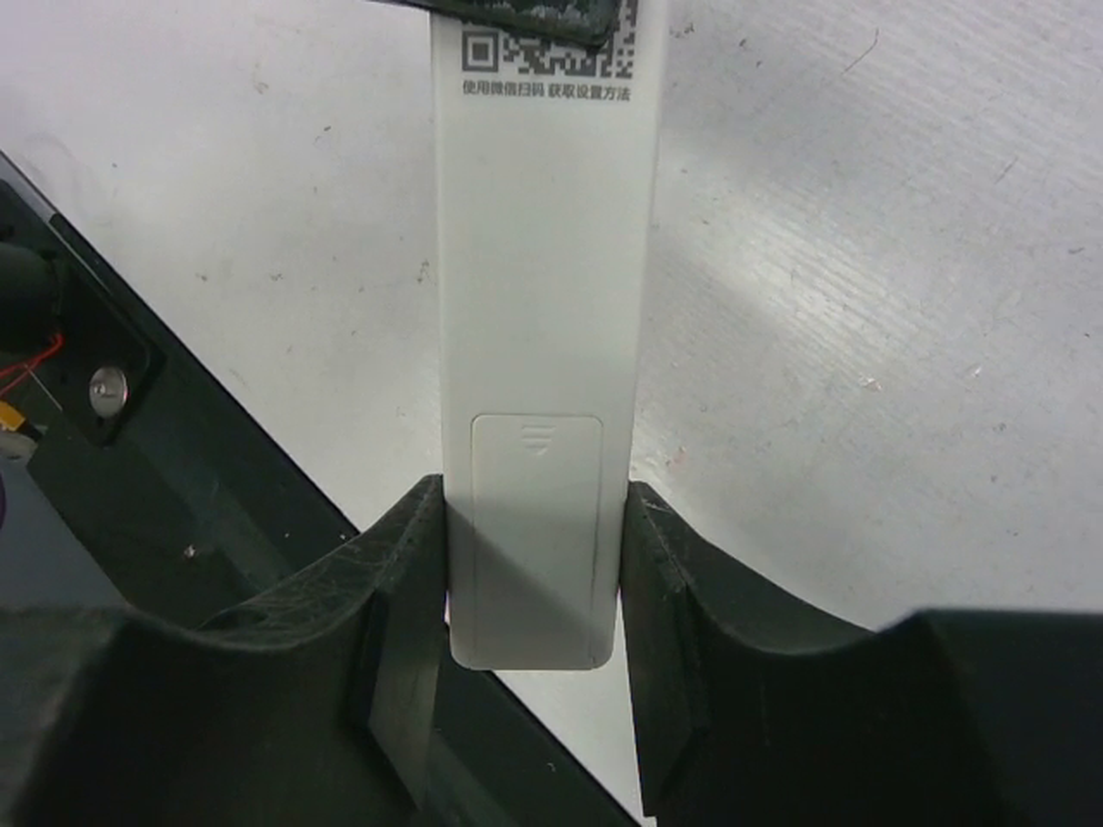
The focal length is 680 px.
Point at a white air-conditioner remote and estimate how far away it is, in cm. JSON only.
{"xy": [545, 128], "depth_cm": 10.6}
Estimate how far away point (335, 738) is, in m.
0.062
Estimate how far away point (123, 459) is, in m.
0.385
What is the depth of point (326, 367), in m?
0.337
